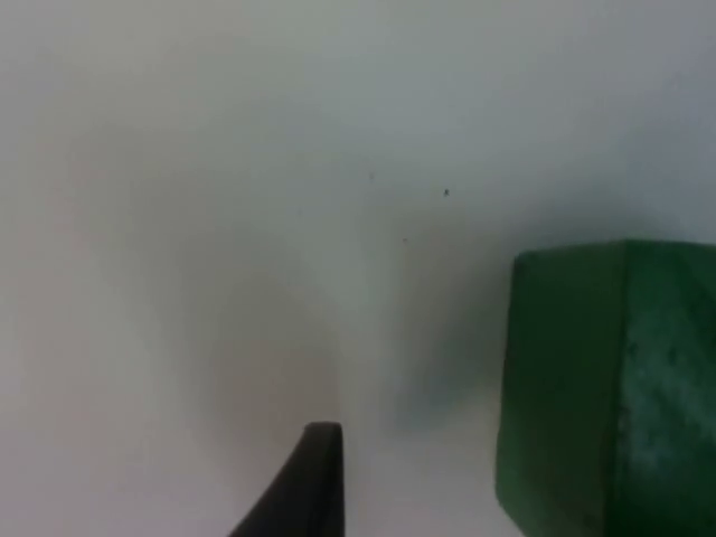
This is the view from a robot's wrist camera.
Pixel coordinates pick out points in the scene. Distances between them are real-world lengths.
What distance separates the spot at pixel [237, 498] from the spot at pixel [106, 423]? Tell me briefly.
That's roughly 2.9 cm.
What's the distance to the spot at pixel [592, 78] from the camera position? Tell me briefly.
It's roughly 13.9 cm from the lens.
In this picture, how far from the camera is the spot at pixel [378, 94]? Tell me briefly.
Approximately 13.8 cm.
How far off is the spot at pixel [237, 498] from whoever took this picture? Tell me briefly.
Estimated at 13.2 cm.
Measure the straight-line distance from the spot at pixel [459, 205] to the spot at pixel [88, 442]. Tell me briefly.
It's about 8.5 cm.
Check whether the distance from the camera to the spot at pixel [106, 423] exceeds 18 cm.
no
